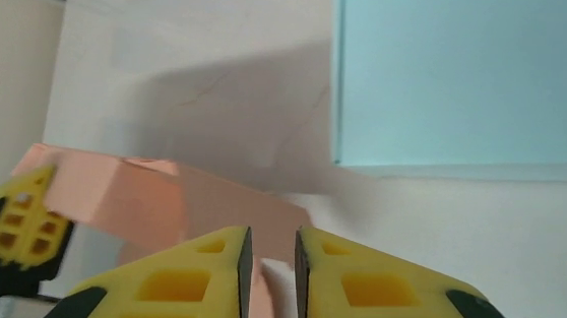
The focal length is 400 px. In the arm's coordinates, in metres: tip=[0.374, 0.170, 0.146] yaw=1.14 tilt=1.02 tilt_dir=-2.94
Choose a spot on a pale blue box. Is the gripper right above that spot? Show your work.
Pale blue box: pixel (463, 53)
Where the gripper would land: (471, 235)
Offset right in the image ≈ 0.021 m
Offset up in the image ≈ 0.072 m
Image right, in the arm's axes = (cos(yaw), sin(yaw)) = (cos(1.14), sin(1.14)) = (0.418, 0.909)
Image up, in the arm's axes = (-sin(yaw), cos(yaw)) = (-0.909, 0.418)
Move = offset right · image right + offset up · image up = 0.021 · (0.418, 0.909) + 0.072 · (-0.909, 0.418) = (-0.057, 0.049) m
New position = tip + move = (0.374, 0.170) + (-0.057, 0.049) = (0.317, 0.219) m
Distance to move = √((-0.057)² + 0.049²) = 0.075 m
Lined up (within 0.02 m)? 0.075 ≥ 0.02, so no
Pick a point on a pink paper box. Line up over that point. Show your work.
Pink paper box: pixel (148, 194)
Where the gripper would land: (471, 235)
Offset right in the image ≈ -0.121 m
Offset up in the image ≈ 0.018 m
Image right, in the arm's axes = (cos(yaw), sin(yaw)) = (cos(1.14), sin(1.14)) = (0.418, 0.909)
Image up, in the arm's axes = (-sin(yaw), cos(yaw)) = (-0.909, 0.418)
Move = offset right · image right + offset up · image up = -0.121 · (0.418, 0.909) + 0.018 · (-0.909, 0.418) = (-0.067, -0.102) m
New position = tip + move = (0.374, 0.170) + (-0.067, -0.102) = (0.307, 0.068) m
Distance to move = √((-0.067)² + (-0.102)²) = 0.122 m
Lined up already (within 0.02 m)? 0.122 ≥ 0.02, so no
